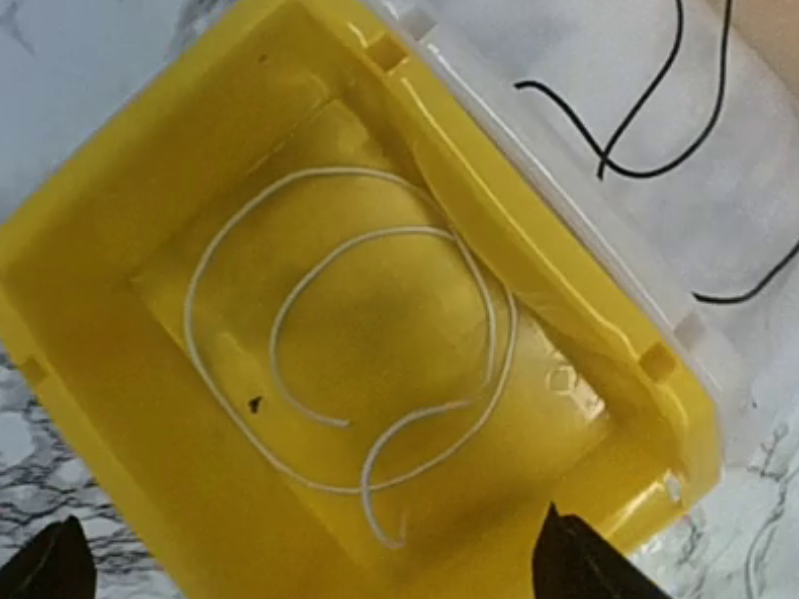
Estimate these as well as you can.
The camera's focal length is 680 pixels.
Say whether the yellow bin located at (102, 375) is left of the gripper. Yes
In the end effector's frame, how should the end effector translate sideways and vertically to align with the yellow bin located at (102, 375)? Left 5.4 centimeters, then down 2.4 centimeters
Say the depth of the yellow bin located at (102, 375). ~16.9 centimeters
